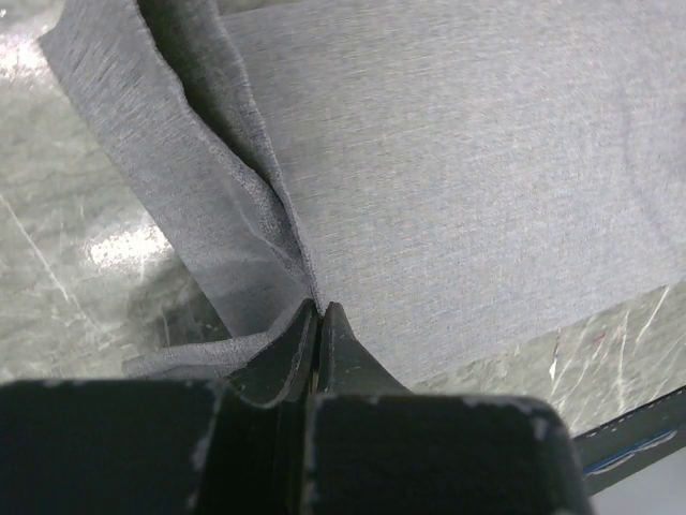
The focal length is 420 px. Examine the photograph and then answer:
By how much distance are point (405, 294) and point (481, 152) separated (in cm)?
9.7

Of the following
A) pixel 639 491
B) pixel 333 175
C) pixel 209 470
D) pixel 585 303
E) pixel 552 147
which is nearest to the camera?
pixel 209 470

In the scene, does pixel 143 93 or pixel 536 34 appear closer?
pixel 143 93

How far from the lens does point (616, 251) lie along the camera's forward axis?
0.320 m

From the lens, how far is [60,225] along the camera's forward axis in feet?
0.619

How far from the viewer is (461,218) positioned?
25.9 cm

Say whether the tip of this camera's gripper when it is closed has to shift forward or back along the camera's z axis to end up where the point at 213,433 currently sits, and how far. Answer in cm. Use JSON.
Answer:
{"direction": "back", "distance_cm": 11.3}

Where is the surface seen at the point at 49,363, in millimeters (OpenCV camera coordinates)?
(-150, 53, 213)

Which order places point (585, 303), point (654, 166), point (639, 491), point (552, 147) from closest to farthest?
point (552, 147) < point (654, 166) < point (585, 303) < point (639, 491)

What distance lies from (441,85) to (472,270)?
121 mm

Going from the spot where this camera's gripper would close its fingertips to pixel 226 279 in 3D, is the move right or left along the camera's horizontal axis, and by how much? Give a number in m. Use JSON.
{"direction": "left", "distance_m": 0.055}

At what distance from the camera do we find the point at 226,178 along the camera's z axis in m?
0.196

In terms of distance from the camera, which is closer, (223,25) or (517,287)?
(223,25)

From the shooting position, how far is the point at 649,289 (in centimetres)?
35.8

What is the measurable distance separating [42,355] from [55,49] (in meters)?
0.145

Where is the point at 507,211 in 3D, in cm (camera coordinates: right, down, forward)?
(10.6, -3.1, 26.8)

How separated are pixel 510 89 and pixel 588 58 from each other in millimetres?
55

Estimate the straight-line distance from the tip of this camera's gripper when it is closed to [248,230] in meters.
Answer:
0.081

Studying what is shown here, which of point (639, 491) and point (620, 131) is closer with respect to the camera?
point (620, 131)

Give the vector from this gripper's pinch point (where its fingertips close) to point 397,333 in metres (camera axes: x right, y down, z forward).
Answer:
(0.043, 0.031, 0.133)

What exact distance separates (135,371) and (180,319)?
0.118 feet

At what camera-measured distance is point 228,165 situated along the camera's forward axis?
192mm

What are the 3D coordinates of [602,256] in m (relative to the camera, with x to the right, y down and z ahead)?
(0.200, -0.002, 0.317)

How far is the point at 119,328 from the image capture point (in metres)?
0.218

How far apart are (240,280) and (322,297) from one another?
0.050 m

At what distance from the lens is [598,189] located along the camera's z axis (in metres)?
0.287

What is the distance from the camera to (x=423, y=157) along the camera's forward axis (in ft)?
0.766
